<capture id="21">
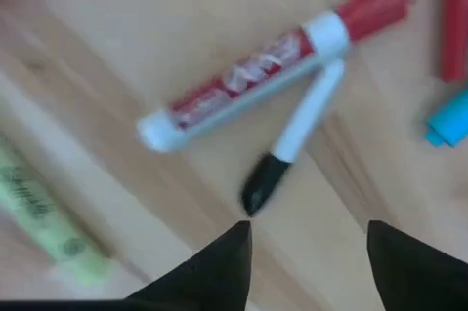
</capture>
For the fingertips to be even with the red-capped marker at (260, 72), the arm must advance 3.4 cm.
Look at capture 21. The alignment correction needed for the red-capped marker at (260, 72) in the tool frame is 1.8 cm to the left and 5.1 cm up.
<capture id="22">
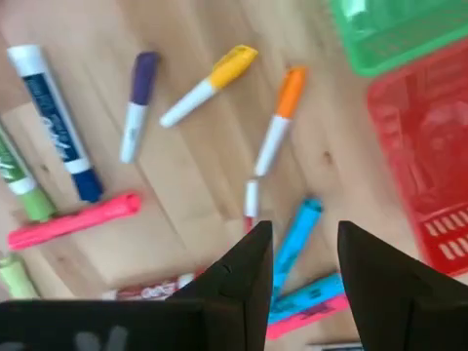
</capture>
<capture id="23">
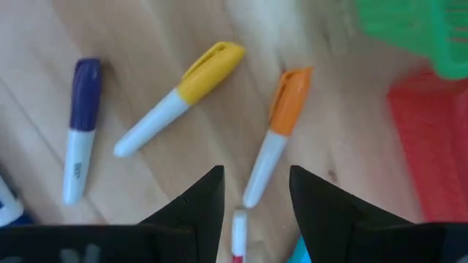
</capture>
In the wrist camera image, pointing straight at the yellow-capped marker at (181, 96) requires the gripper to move up.
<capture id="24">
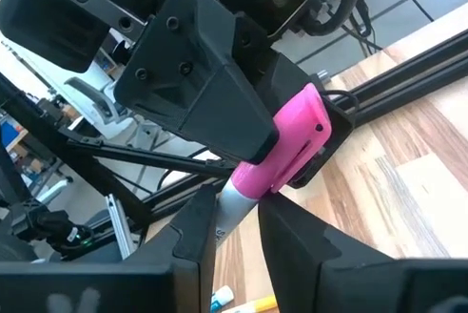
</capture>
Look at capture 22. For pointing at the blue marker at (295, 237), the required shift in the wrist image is down.
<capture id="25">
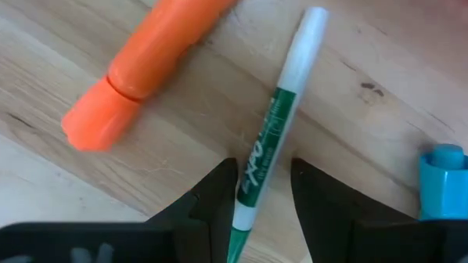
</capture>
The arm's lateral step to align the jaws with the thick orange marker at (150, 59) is 3.9 cm to the left.
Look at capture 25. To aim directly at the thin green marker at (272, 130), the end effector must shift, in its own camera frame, up.
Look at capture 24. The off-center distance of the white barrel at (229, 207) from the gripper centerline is 0.3 cm to the left.
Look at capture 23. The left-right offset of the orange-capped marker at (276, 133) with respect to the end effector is 1.2 cm to the right.
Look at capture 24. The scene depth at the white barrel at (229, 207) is 10.1 cm.
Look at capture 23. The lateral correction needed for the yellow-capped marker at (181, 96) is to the left.
